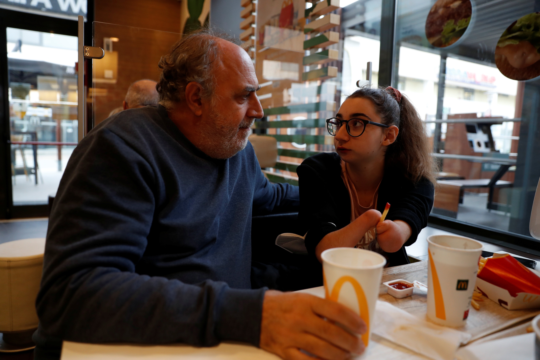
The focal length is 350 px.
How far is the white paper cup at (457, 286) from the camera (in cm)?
62.5
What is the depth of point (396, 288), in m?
0.783
